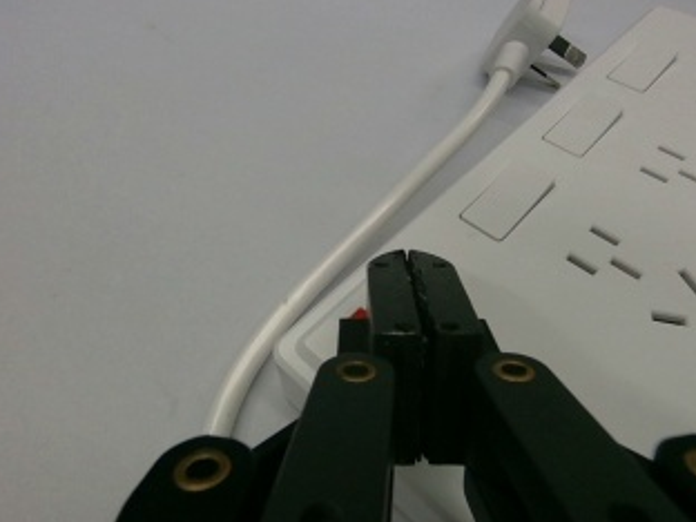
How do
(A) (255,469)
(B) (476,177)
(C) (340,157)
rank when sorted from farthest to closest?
(C) (340,157)
(B) (476,177)
(A) (255,469)

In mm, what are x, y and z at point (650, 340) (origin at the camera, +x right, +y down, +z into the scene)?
(70, 18, 109)

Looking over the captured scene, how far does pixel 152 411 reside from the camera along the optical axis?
0.13 metres

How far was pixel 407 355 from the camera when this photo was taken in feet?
0.24

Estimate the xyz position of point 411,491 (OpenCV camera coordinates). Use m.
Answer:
(0.011, 0.040, 0.083)

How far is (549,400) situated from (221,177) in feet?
0.49

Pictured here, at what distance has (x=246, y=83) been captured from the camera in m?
0.21

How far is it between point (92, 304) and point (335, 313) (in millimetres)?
84

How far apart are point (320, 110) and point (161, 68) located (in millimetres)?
82

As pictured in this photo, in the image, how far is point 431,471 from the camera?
81 mm

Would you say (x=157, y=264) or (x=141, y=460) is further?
(x=157, y=264)

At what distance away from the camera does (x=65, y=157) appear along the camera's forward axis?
0.19 meters

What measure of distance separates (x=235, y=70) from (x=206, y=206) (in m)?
0.08

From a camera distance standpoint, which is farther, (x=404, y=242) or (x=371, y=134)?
(x=371, y=134)

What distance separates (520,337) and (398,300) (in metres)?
0.04

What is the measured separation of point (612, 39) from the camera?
0.739 feet

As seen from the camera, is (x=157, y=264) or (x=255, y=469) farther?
(x=157, y=264)

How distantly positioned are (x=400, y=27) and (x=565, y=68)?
0.267ft

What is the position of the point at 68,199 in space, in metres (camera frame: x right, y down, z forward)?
(-0.101, -0.022, 0.178)

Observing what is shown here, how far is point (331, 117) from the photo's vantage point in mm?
199

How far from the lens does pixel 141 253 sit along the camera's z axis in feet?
0.53

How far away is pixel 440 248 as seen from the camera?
0.13m

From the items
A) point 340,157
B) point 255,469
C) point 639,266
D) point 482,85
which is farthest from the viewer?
point 482,85
